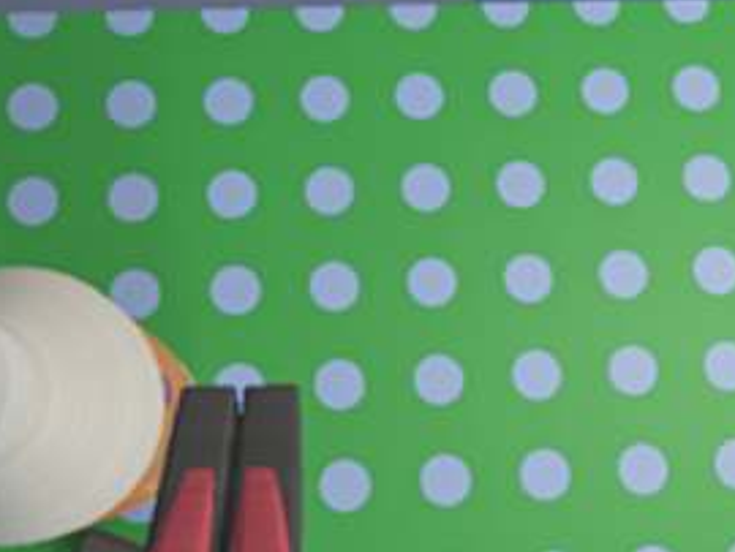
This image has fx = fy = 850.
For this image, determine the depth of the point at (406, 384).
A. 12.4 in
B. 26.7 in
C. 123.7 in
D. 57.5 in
A.
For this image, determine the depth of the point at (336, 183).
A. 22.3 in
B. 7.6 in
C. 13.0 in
C.
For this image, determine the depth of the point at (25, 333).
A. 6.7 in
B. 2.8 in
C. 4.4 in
A.
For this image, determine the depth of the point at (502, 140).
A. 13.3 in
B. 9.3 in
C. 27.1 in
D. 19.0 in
A.
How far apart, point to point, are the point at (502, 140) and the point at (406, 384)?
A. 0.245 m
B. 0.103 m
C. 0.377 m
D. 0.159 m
B.
